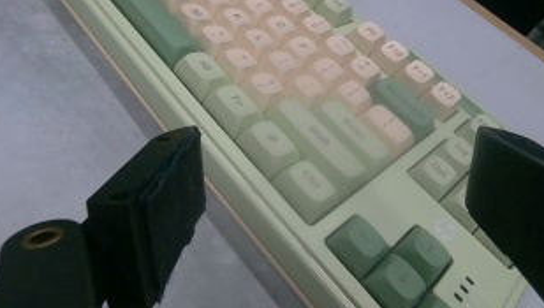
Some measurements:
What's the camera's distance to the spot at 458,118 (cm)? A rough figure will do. 20 centimetres.
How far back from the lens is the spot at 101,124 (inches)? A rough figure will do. 7 inches.
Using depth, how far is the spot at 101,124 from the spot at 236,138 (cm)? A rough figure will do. 6 centimetres.
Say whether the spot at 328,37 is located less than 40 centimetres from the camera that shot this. Yes.
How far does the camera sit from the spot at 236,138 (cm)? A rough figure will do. 16 centimetres.
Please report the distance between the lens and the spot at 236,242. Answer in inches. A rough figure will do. 6 inches.
